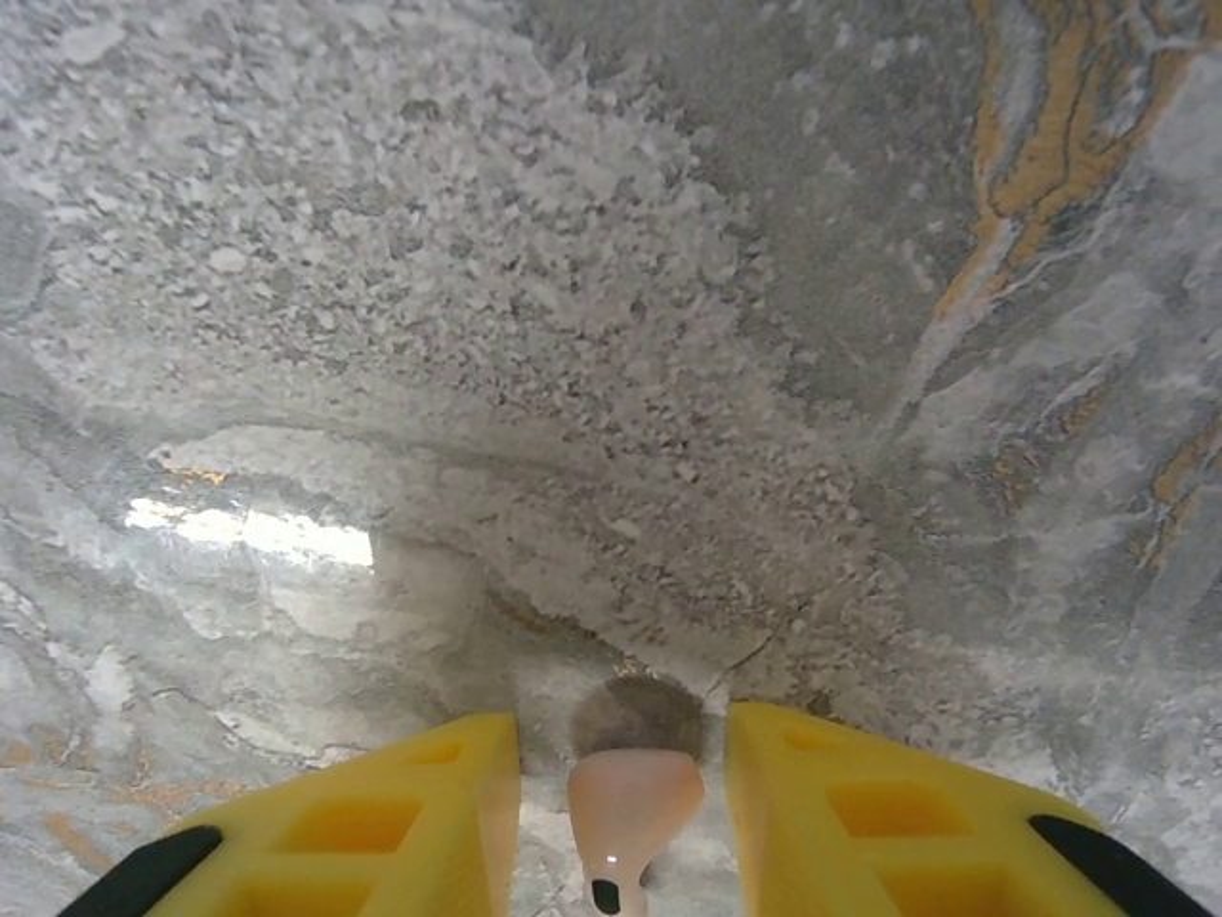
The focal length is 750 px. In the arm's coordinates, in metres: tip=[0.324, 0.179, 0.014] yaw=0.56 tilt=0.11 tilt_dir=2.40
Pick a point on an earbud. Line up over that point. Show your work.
Earbud: pixel (634, 797)
Going straight down, the gripper lands at: (622, 741)
Offset right in the picture: about 0.001 m
Offset up in the picture: about -0.002 m
Picture right, in the arm's axes = (cos(yaw), sin(yaw)) = (cos(0.56), sin(0.56)) = (0.847, 0.531)
Picture up, in the arm's axes = (-sin(yaw), cos(yaw)) = (-0.531, 0.847)
Move = offset right * picture right + offset up * picture up = 0.001 * (0.847, 0.531) + (-0.002) * (-0.531, 0.847) = (0.002, -0.001) m
Goal = tip + move = (0.324, 0.179) + (0.002, -0.001) = (0.326, 0.178) m
Length of the move = sqrt(0.002^2 + (-0.001)^2) = 0.002 m
Lined up already (within 0.02 m)? 0.002 < 0.02, so yes
